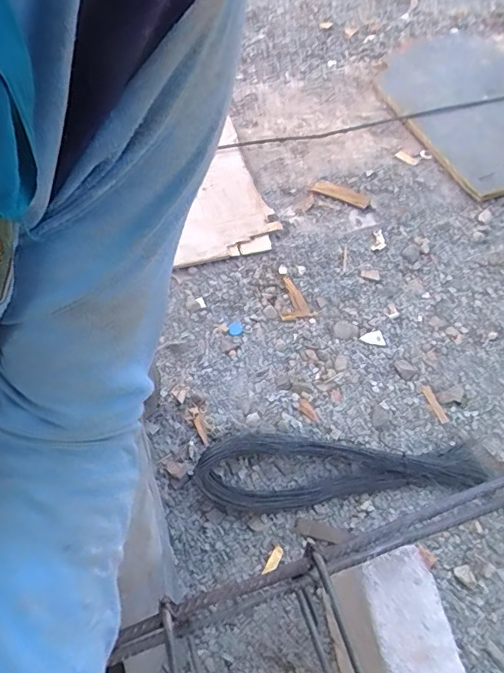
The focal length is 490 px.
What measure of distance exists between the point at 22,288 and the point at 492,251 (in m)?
1.023

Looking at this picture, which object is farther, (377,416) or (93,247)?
(377,416)

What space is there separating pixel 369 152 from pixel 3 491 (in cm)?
113.2

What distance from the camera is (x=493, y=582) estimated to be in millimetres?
667

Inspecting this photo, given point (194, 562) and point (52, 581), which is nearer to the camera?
point (52, 581)

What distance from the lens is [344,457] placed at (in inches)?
29.09

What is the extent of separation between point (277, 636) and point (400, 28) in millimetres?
1641

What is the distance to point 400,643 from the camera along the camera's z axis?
18.02 inches

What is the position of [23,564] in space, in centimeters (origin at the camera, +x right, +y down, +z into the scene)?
(-11.3, 11.3, 24.5)

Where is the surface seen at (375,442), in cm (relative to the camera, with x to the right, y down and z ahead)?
(19.3, 16.6, 77.2)

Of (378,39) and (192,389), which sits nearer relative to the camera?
(192,389)

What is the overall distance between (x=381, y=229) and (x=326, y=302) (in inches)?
8.99

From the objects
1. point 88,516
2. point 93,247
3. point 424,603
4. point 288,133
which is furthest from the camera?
point 288,133

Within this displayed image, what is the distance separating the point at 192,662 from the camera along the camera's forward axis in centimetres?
61.3

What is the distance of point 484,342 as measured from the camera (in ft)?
2.914

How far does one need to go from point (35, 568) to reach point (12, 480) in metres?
0.046

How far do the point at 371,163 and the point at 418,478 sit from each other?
2.425ft

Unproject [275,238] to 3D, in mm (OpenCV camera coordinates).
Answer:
(48, -198, 994)

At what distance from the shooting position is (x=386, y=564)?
49.8cm

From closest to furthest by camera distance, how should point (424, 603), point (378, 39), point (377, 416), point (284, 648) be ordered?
point (424, 603) → point (284, 648) → point (377, 416) → point (378, 39)

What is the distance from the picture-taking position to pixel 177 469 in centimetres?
74.3

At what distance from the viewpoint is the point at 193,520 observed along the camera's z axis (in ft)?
2.323

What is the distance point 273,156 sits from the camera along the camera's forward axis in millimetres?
1152
